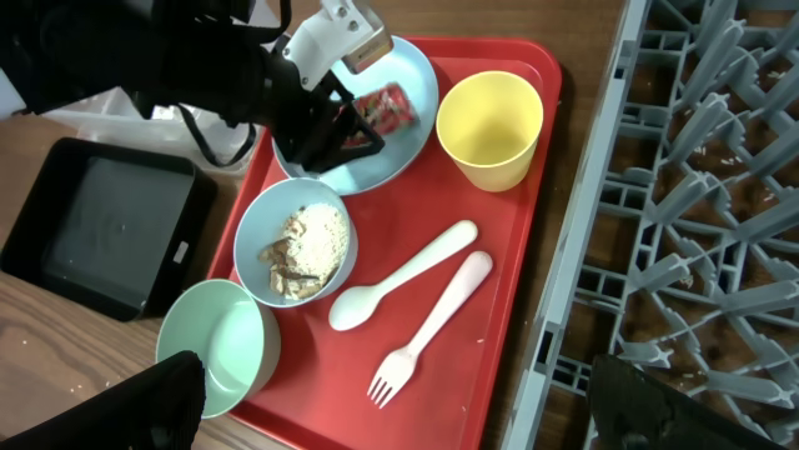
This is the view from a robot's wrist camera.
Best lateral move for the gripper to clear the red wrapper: right.
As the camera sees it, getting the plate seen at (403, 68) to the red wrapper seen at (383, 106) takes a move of 2.0 cm to the left, 5.1 cm down and 3.5 cm back.
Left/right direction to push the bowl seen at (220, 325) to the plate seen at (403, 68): right.
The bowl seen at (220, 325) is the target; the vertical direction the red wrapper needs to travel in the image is down.
